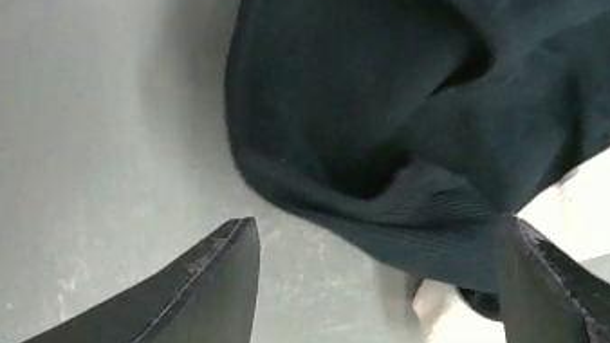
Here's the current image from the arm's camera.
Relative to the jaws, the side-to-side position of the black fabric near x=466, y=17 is 3 centimetres to the right.
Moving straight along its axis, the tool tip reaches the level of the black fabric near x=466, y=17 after 12 centimetres.
